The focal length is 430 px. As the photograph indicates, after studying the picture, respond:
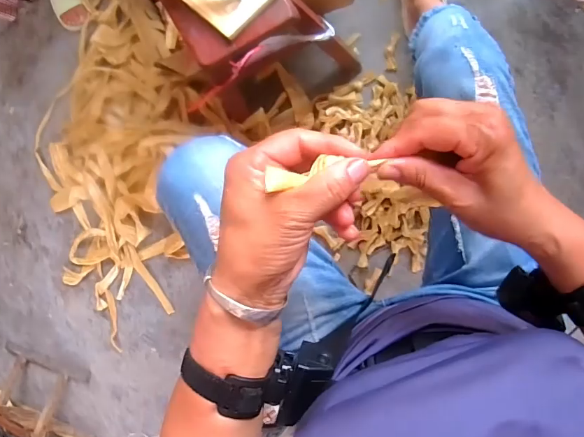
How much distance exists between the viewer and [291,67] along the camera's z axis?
2.754 feet

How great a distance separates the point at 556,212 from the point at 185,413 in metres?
0.292

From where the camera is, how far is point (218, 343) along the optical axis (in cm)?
27.2

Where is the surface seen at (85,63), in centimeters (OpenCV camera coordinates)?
(-46.5, -37.5, 87.0)

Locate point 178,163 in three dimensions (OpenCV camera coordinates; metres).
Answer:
(-0.106, -0.054, 0.395)

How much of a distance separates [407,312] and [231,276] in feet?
0.703

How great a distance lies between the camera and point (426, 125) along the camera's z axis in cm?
24.0

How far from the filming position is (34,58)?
914mm

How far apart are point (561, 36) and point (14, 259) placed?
153.6 cm

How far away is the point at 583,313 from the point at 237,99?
653 mm

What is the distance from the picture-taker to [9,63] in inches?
38.36

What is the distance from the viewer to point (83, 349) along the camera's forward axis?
1.058 meters

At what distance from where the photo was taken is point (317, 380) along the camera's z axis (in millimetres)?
305

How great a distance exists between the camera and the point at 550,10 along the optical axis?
0.744 m

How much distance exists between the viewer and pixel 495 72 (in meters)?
0.370

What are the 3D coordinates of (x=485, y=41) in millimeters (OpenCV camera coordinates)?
(205, -191, 394)
